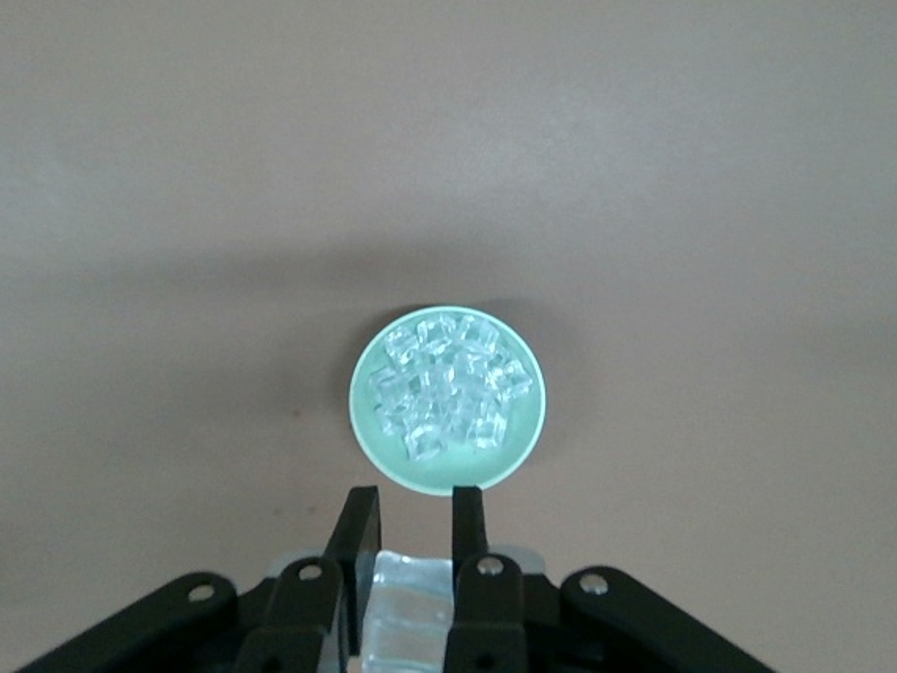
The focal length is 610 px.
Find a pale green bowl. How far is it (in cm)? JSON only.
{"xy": [459, 467], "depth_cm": 43.4}
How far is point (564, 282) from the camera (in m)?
0.448
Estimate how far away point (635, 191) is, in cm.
43.7
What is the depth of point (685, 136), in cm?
43.1
